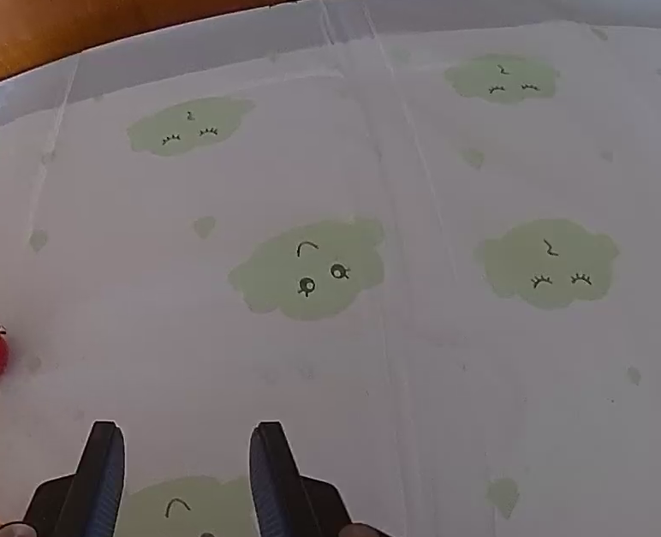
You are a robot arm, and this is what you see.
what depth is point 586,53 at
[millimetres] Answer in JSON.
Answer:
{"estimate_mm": 294}
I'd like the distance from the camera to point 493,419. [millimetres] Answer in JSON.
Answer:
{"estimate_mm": 188}
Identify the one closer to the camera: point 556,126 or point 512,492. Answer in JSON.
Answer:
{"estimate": "point 512,492"}
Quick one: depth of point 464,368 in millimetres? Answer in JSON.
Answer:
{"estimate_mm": 199}
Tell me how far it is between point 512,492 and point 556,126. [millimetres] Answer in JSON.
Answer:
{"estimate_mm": 187}
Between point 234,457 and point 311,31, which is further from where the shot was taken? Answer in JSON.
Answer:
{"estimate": "point 311,31"}
